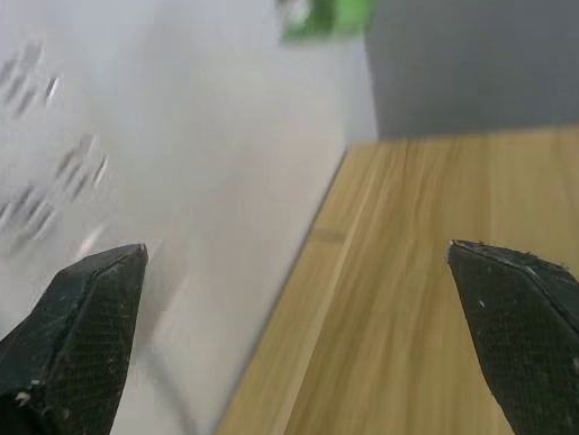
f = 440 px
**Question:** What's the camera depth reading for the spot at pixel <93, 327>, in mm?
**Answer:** 70 mm

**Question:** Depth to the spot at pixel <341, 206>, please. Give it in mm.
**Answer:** 536 mm

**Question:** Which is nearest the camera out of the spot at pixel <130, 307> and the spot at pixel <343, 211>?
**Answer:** the spot at pixel <130, 307>

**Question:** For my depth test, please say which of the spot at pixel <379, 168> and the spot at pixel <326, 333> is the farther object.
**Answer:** the spot at pixel <379, 168>

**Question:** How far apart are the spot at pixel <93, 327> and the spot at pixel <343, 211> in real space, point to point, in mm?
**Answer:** 465 mm

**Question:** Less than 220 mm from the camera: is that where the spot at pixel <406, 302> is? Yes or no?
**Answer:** no

